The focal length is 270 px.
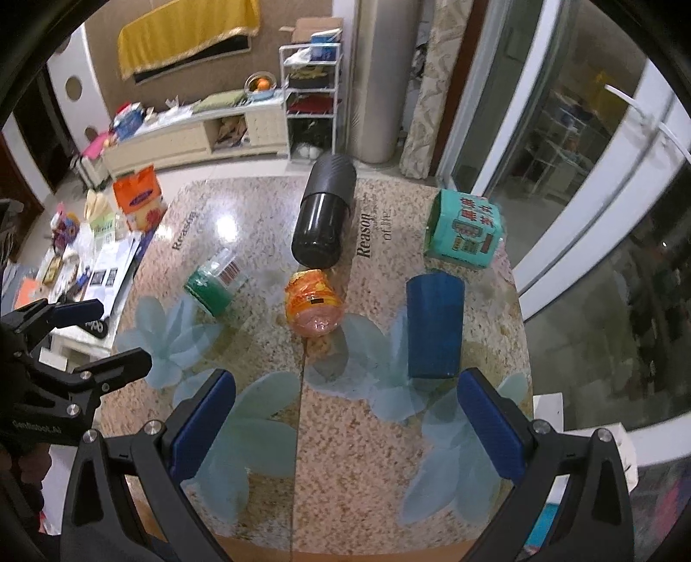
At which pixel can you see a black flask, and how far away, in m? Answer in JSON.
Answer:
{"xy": [324, 221], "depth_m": 0.334}

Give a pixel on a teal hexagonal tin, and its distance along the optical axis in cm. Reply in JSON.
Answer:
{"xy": [464, 229], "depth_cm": 31.8}

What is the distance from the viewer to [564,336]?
1066 millimetres

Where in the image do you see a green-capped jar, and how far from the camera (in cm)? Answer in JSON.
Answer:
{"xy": [215, 283], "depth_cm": 29.7}

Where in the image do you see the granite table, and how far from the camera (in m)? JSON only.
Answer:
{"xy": [354, 467], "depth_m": 0.262}

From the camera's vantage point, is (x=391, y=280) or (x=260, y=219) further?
(x=260, y=219)

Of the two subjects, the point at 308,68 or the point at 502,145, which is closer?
the point at 502,145

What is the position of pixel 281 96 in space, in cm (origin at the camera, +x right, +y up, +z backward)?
(-43.7, 131.0, -135.4)

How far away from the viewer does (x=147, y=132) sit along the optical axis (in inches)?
50.10

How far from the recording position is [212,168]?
161.1cm

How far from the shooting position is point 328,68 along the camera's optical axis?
1.12 m

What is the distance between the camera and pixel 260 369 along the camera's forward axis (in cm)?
31.0

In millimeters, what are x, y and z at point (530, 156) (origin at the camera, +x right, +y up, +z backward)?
(1388, 1044, -1451)

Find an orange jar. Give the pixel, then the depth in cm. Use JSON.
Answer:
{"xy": [314, 303], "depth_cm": 28.3}

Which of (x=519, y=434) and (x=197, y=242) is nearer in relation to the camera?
(x=519, y=434)

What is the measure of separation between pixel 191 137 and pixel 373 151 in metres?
1.33

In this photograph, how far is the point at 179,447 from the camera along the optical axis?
0.202ft

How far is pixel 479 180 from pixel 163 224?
1278 millimetres

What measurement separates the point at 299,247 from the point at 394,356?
0.18 meters

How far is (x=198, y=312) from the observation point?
1.114ft

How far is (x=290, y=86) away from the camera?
118.4cm

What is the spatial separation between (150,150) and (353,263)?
2159mm

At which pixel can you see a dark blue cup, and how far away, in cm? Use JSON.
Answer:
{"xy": [434, 327], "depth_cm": 28.4}
